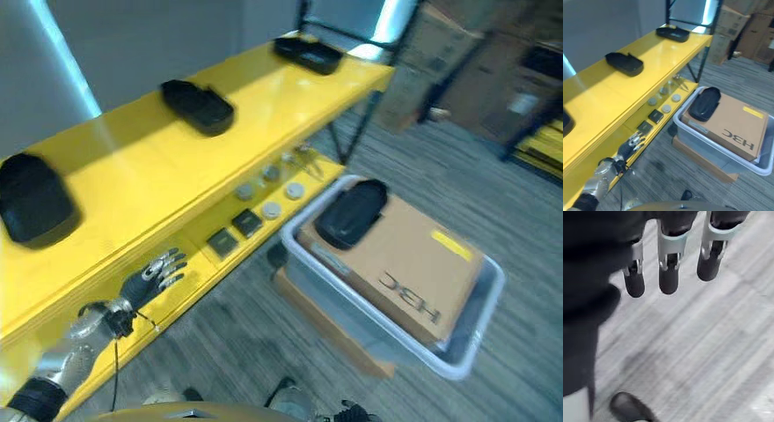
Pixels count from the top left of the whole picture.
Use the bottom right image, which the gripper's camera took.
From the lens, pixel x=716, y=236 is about 146mm away.
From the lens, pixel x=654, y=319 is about 607mm away.
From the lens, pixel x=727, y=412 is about 570mm away.
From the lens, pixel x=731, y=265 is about 664mm away.
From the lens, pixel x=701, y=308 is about 630mm away.
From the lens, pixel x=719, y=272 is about 657mm away.
